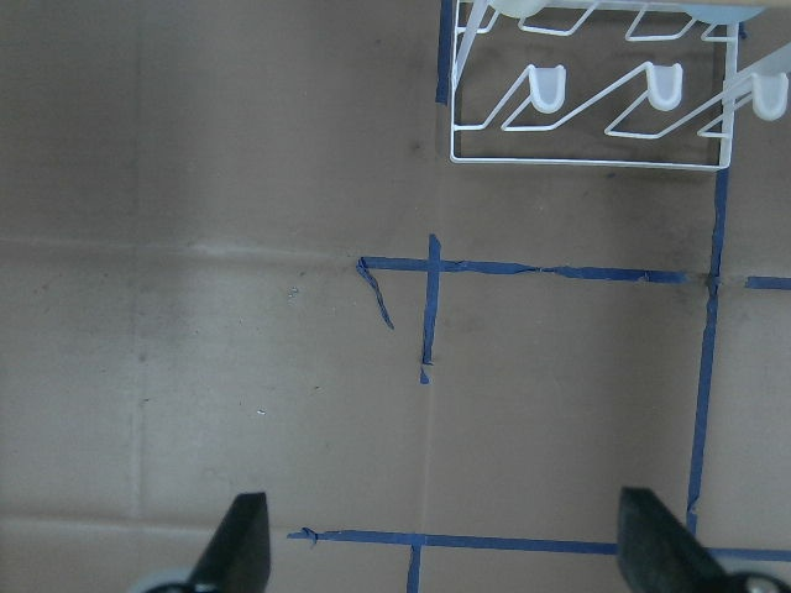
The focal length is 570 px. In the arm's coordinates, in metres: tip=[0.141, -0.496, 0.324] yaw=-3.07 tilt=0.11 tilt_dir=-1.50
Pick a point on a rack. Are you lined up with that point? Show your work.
Rack: pixel (593, 124)
Where the gripper would land: (414, 363)
Gap right in the picture ≈ 0.153 m
Gap up in the picture ≈ 0.198 m
Picture right, in the arm's axes = (cos(yaw), sin(yaw)) = (cos(-3.07), sin(-3.07)) = (-0.997, -0.072)
Picture up, in the arm's axes = (-sin(yaw), cos(yaw)) = (0.072, -0.997)
Move = gap right × picture right + gap up × picture up = 0.153 × (-0.997, -0.072) + 0.198 × (0.072, -0.997) = (-0.138, -0.208) m
Goal = tip + move = (0.141, -0.496) + (-0.138, -0.208) = (0.003, -0.704) m
Distance to move = √((-0.138)² + (-0.208)²) = 0.250 m
Lined up (within 0.02 m)? 0.250 ≥ 0.02, so no
